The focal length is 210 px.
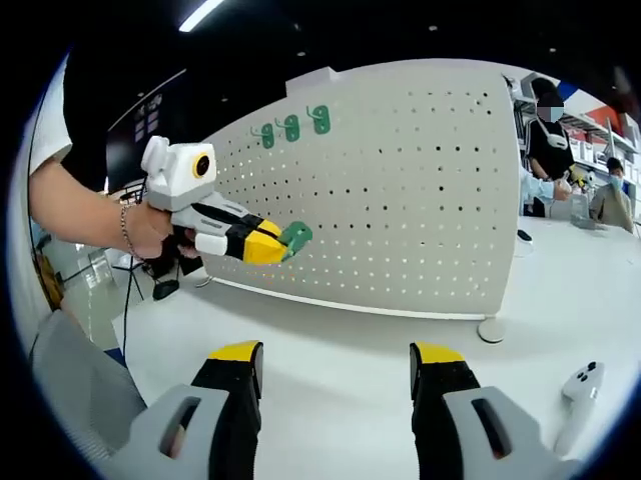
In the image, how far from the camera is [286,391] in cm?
21.3

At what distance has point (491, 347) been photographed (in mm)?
210

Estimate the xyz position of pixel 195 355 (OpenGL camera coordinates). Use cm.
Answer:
(-23.0, -18.6, -26.6)

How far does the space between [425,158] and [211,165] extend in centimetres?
25.5

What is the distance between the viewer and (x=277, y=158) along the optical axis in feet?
1.052

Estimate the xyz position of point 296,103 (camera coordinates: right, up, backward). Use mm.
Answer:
(-55, 221, -272)

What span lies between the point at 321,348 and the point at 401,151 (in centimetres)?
29.5

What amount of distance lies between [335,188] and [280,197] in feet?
0.333

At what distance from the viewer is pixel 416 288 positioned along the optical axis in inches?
11.91

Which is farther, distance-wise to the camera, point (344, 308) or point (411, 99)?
point (344, 308)

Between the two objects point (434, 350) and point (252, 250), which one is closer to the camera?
point (434, 350)

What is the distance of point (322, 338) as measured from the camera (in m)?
0.304

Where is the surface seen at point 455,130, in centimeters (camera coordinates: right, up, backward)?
(15.3, 14.4, -20.3)

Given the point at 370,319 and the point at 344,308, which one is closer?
the point at 370,319

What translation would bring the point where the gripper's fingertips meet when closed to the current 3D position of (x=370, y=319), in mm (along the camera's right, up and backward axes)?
(52, -68, -205)

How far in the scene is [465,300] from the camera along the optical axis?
273 mm

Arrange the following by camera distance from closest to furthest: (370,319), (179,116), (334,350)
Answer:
(334,350) → (370,319) → (179,116)

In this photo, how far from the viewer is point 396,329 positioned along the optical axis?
0.300m

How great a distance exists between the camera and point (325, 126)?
0.889ft

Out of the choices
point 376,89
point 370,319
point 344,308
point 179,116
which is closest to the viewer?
point 376,89

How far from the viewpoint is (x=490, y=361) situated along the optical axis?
0.189 m

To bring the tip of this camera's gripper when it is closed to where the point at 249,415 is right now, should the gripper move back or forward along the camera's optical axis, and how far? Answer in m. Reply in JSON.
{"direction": "back", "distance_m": 0.075}

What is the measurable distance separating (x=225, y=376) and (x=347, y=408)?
186 millimetres

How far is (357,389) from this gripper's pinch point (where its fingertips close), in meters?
0.142

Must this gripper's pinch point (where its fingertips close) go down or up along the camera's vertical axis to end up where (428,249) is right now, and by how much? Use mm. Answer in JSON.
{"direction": "up", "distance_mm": 50}

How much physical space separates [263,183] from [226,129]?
0.157 meters

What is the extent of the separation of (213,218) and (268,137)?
0.193 meters
